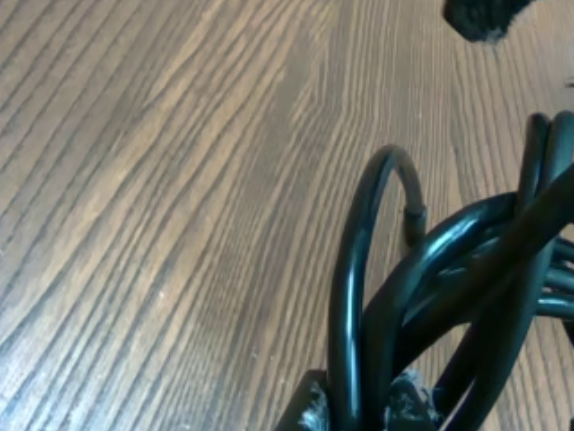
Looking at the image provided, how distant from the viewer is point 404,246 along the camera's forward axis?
28.4 cm

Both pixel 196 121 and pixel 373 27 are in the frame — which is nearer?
pixel 196 121

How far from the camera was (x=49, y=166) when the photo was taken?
0.24 metres

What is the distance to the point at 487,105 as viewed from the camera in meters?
0.39

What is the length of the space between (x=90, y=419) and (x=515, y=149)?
0.954ft

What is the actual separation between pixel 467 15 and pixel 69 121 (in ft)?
0.59

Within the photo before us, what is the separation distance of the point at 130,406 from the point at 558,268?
0.15 m

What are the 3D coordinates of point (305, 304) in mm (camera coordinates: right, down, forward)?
(9, 36, 245)

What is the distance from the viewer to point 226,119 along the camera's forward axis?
0.29 meters

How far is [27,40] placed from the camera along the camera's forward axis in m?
0.28

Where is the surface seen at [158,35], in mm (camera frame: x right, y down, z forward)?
(-66, -95, 313)

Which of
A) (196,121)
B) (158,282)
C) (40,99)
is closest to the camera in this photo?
(158,282)

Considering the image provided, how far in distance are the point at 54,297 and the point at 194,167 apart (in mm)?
83

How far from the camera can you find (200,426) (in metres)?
0.20

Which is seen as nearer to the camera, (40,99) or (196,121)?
(40,99)

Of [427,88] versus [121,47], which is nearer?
[121,47]

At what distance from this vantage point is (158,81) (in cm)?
29.2

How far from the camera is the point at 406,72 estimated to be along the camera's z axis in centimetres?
37.5

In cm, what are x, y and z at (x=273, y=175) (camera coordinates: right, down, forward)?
(-0.6, -2.0, 28.1)

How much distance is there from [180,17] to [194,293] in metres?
0.17

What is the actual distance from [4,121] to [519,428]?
0.25 metres

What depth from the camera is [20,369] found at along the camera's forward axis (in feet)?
0.65

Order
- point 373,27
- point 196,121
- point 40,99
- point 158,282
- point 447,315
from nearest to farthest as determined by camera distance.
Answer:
point 447,315 < point 158,282 < point 40,99 < point 196,121 < point 373,27
